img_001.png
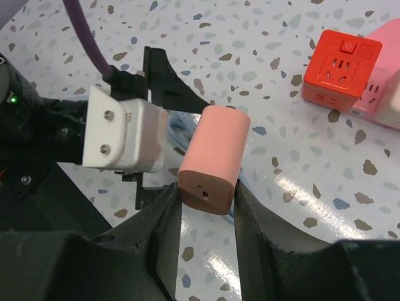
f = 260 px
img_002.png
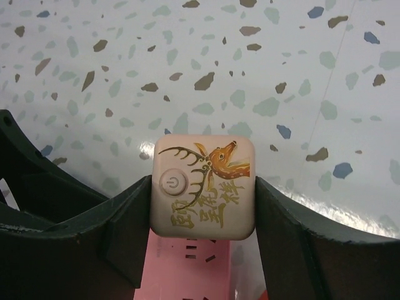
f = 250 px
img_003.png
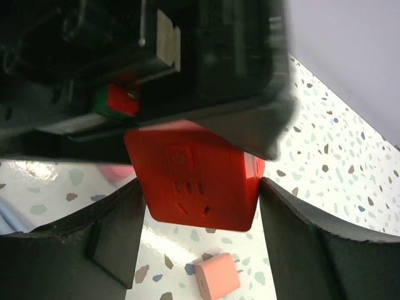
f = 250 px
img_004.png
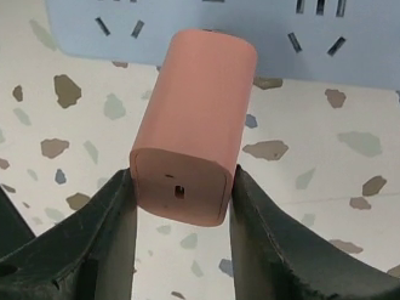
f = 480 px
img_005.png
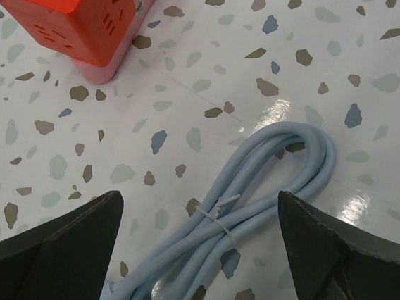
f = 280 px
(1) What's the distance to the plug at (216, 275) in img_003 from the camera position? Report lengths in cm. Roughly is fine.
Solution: 28
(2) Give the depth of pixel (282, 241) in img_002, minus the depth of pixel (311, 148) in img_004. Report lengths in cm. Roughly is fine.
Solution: -13
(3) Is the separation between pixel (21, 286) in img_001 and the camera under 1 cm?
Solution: no
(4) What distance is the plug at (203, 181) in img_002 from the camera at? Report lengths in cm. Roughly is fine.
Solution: 13
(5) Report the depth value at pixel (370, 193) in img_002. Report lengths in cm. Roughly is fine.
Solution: 19
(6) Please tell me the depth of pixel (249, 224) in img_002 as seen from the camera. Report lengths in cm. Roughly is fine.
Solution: 12
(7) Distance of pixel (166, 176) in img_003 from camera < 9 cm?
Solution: no
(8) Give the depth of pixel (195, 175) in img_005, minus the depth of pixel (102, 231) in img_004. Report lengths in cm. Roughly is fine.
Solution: 11
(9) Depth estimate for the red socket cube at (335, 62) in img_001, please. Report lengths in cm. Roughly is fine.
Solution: 26
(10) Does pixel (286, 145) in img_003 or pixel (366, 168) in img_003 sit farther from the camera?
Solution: pixel (366, 168) in img_003
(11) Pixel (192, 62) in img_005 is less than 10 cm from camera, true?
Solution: no
